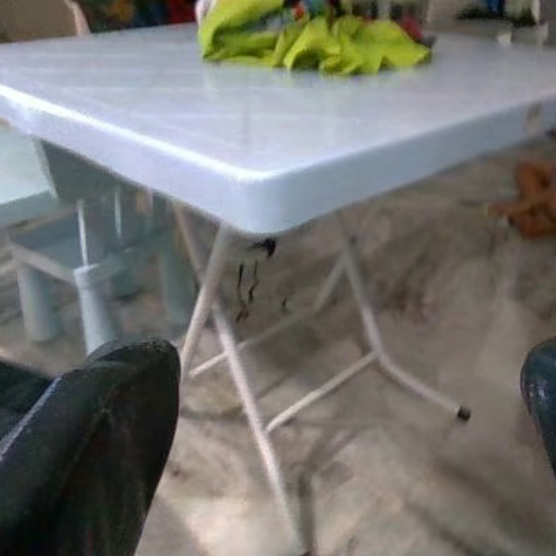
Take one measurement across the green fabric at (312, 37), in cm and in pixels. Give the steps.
Physical size ≈ 31.9 cm
Endpoints: (200, 25), (429, 51)
Apparent size = √((429 − 200)² + (51 − 25)²) = 230 px
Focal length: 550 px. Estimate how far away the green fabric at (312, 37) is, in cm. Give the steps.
Distance from the camera = focal length × physical size ÷ apparent size = 550 × 31.9 ÷ 230 = 76.3 cm
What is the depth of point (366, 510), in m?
1.069
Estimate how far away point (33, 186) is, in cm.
113.4
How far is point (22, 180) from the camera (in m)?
1.158
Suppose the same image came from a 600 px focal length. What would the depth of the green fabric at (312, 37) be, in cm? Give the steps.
Distance from the camera = focal length × physical size ÷ apparent size = 600 × 31.9 ÷ 230 = 83.2 cm
